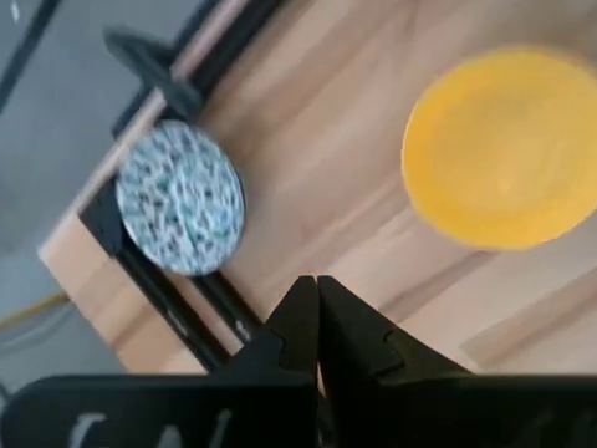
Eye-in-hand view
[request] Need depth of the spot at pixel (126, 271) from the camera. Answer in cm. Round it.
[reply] about 39 centimeters
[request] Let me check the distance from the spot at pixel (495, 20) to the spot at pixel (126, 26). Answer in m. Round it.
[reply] about 1.30 meters
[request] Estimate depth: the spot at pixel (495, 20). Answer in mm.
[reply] about 274 millimeters
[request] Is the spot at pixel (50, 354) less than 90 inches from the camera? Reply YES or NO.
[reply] YES
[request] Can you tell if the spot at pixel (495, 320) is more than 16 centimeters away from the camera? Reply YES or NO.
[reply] YES
